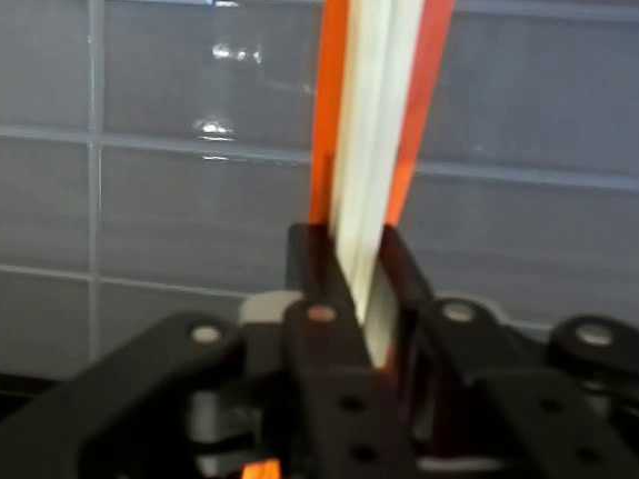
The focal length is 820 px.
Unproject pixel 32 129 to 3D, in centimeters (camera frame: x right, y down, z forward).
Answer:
(-19.7, -7.6, 53.7)

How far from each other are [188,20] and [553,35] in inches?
8.78

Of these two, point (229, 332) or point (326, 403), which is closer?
point (326, 403)

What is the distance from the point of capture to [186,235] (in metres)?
0.567

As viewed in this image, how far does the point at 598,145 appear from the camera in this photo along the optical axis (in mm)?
540

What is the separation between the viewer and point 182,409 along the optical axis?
11.3 centimetres

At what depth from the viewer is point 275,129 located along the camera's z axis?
0.536 meters

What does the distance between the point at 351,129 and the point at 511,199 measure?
42.1 cm

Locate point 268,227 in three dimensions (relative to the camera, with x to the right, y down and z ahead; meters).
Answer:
(-0.036, -0.009, 0.565)

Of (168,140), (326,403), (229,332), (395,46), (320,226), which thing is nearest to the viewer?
(326,403)

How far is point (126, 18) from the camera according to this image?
0.508 metres

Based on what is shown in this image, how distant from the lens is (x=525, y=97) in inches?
20.79

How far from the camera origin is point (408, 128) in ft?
0.522

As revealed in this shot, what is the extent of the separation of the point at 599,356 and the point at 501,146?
16.95 inches

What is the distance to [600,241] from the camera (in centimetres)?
56.7

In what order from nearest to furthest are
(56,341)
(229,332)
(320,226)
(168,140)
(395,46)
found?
(229,332), (395,46), (320,226), (168,140), (56,341)

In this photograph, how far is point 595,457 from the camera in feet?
0.312

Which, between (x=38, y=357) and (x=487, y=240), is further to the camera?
(x=38, y=357)

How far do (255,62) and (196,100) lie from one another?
0.153 feet

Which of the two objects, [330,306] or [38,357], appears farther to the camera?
[38,357]

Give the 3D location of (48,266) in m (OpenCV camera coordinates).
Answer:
(-0.199, 0.020, 0.578)

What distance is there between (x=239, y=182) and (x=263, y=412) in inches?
17.06

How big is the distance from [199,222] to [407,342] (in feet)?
1.429
